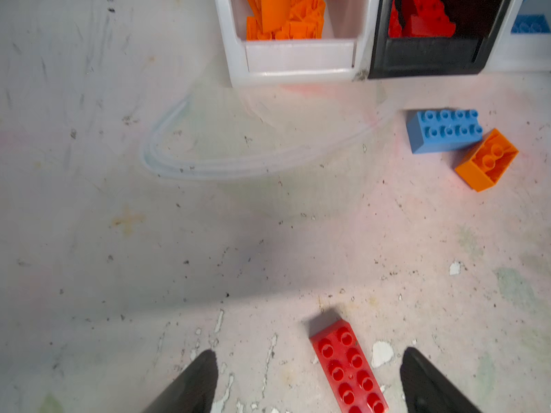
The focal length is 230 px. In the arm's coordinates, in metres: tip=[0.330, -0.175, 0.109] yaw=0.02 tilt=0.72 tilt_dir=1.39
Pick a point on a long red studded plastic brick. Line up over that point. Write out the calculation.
Long red studded plastic brick: at (346, 368)
Where the gripper would land: (289, 317)
Offset right in the image ~ 0.040 m
Offset up in the image ~ -0.031 m
Image right, in the arm's axes = (cos(yaw), sin(yaw)) = (cos(0.02), sin(0.02)) = (1.000, 0.020)
Image up, in the arm's axes = (-sin(yaw), cos(yaw)) = (-0.020, 1.000)
Move = offset right * image right + offset up * image up = 0.040 * (1.000, 0.020) + (-0.031) * (-0.020, 1.000) = (0.041, -0.030) m
New position = tip + move = (0.330, -0.175) + (0.041, -0.030) = (0.371, -0.205) m
Distance to move = sqrt(0.041**2 + (-0.030)**2) = 0.051 m
Already lined up (within 0.02 m)? 0.051 >= 0.02, so no
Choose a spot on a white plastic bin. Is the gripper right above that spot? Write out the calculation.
White plastic bin: at (301, 57)
Where the gripper would land: (289, 317)
Offset right in the image ~ 0.004 m
Offset up in the image ~ 0.194 m
Image right, in the arm's axes = (cos(yaw), sin(yaw)) = (cos(0.02), sin(0.02)) = (1.000, 0.020)
Image up, in the arm's axes = (-sin(yaw), cos(yaw)) = (-0.020, 1.000)
Move = offset right * image right + offset up * image up = 0.004 * (1.000, 0.020) + 0.194 * (-0.020, 1.000) = (0.000, 0.194) m
New position = tip + move = (0.330, -0.175) + (0.000, 0.194) = (0.330, 0.019) m
Distance to move = sqrt(0.000**2 + 0.194**2) = 0.194 m
Lined up (within 0.02 m)? 0.194 >= 0.02, so no
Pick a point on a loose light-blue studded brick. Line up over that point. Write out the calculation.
Loose light-blue studded brick: at (444, 130)
Where the gripper would land: (289, 317)
Offset right in the image ~ 0.140 m
Offset up in the image ~ 0.153 m
Image right, in the arm's axes = (cos(yaw), sin(yaw)) = (cos(0.02), sin(0.02)) = (1.000, 0.020)
Image up, in the arm's axes = (-sin(yaw), cos(yaw)) = (-0.020, 1.000)
Move = offset right * image right + offset up * image up = 0.140 * (1.000, 0.020) + 0.153 * (-0.020, 1.000) = (0.137, 0.156) m
New position = tip + move = (0.330, -0.175) + (0.137, 0.156) = (0.467, -0.019) m
Distance to move = sqrt(0.137**2 + 0.156**2) = 0.208 m
Already lined up (within 0.02 m)? 0.208 >= 0.02, so no
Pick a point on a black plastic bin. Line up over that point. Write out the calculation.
Black plastic bin: at (425, 57)
Where the gripper would land: (289, 317)
Offset right in the image ~ 0.119 m
Offset up in the image ~ 0.212 m
Image right, in the arm's axes = (cos(yaw), sin(yaw)) = (cos(0.02), sin(0.02)) = (1.000, 0.020)
Image up, in the arm's axes = (-sin(yaw), cos(yaw)) = (-0.020, 1.000)
Move = offset right * image right + offset up * image up = 0.119 * (1.000, 0.020) + 0.212 * (-0.020, 1.000) = (0.115, 0.214) m
New position = tip + move = (0.330, -0.175) + (0.115, 0.214) = (0.445, 0.039) m
Distance to move = sqrt(0.115**2 + 0.214**2) = 0.243 m
Already lined up (within 0.02 m)? 0.243 >= 0.02, so no
